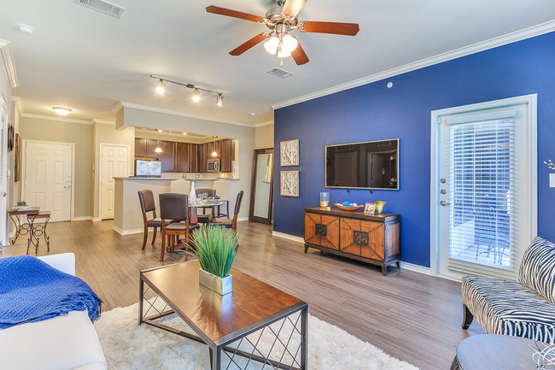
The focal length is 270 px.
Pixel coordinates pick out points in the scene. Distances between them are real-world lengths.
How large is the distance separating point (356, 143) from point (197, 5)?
278cm

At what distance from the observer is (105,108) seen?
5.89 metres

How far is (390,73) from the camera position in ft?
12.3

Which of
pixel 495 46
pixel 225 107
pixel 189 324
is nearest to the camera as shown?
pixel 189 324

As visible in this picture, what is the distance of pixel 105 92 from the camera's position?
15.6ft

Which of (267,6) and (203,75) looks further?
(203,75)

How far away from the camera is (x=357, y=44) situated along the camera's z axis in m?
3.05

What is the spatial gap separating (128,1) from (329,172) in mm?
3383

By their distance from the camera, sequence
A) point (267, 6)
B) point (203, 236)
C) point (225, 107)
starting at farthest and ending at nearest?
1. point (225, 107)
2. point (267, 6)
3. point (203, 236)

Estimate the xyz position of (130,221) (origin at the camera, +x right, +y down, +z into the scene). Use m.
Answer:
(-3.02, 0.75, 5.57)

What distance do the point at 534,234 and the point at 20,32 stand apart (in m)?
5.58

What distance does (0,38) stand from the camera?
296cm

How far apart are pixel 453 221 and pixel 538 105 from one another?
1.42m

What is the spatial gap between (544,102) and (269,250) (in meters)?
3.75

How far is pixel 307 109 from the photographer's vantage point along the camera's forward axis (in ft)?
16.3

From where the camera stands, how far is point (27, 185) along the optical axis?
21.5 ft

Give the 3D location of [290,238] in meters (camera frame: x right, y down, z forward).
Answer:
(0.26, 1.04, 5.26)

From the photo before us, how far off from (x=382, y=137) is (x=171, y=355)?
3.53 meters

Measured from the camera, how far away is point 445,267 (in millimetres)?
3297

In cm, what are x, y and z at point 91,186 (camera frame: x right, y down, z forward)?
(-508, 5, 744)

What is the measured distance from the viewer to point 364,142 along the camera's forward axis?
13.4ft

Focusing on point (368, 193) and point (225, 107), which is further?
point (225, 107)
